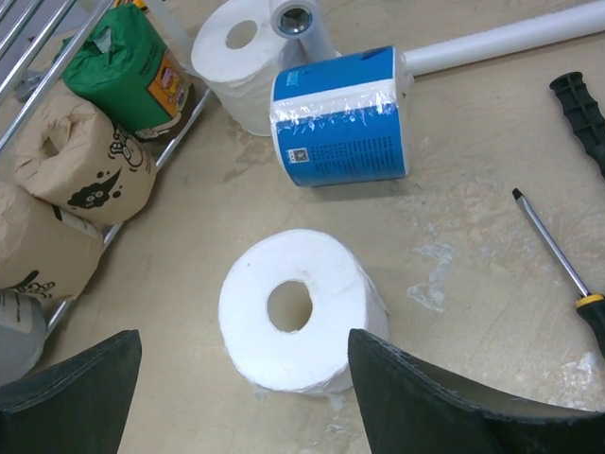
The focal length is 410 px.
Looking at the gripper camera image, is the green roll narrower than 7 cm? Yes or no? Answer: No.
Which way sideways should the green roll move so that it sits halfway across the photo horizontally? Answer: right
